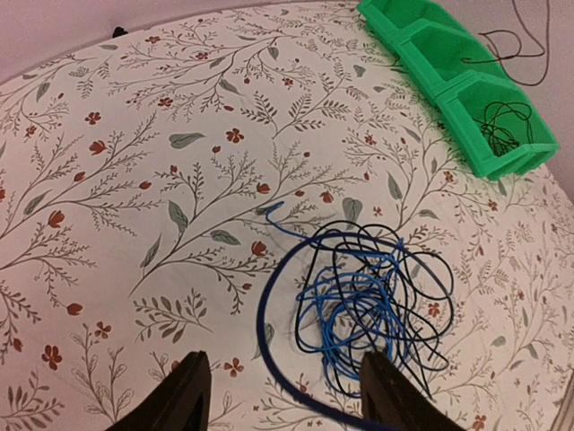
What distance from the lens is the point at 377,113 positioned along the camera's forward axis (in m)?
0.338

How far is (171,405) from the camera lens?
6.3 centimetres

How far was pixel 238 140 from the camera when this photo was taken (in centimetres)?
27.0

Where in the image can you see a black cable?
(502, 126)

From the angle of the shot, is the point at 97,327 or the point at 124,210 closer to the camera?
the point at 97,327

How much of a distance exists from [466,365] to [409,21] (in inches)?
22.47

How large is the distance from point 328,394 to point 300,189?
0.543 ft

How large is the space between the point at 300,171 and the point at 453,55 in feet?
1.292

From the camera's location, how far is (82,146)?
229mm

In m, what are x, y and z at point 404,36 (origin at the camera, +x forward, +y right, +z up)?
(0.375, 0.177, 0.257)

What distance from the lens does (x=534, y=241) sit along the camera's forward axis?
315 millimetres

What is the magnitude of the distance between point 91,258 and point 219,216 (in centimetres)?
10.4

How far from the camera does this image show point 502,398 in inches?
8.10

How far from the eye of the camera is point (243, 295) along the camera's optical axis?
20.7 centimetres

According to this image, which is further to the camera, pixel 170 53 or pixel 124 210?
pixel 170 53

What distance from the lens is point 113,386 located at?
15.6 cm

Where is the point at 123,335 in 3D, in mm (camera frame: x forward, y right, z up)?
(173, -108, -82)

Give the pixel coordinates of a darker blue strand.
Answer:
[262,314]

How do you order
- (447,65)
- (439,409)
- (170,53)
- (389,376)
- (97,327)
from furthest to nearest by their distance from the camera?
(447,65), (170,53), (439,409), (97,327), (389,376)
